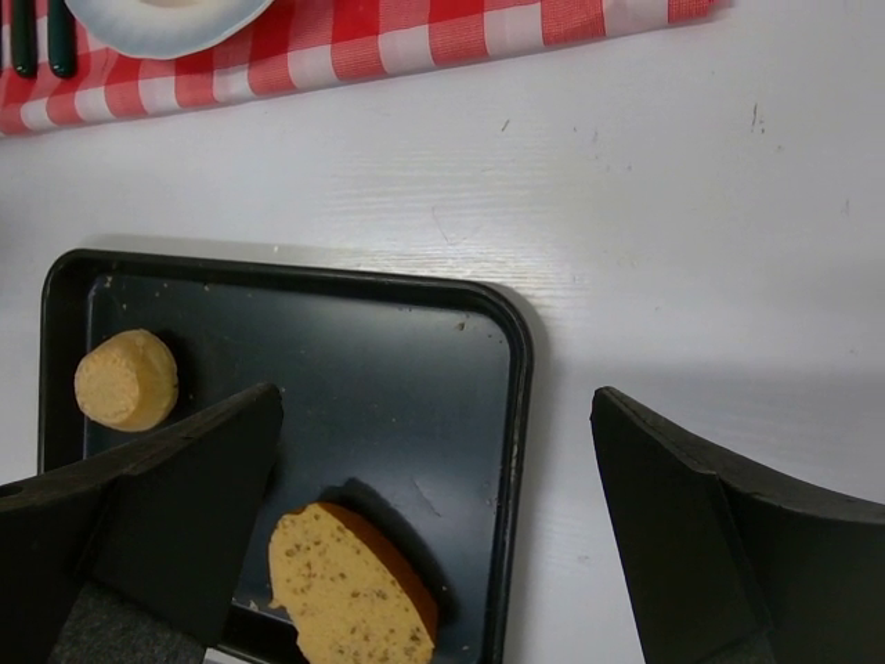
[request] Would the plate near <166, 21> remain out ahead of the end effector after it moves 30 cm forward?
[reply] No
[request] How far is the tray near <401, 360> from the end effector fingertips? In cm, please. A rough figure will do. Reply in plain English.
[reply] The tray near <401, 360> is 16 cm away.
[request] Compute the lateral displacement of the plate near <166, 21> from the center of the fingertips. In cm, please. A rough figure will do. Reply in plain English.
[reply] Around 16 cm to the left.
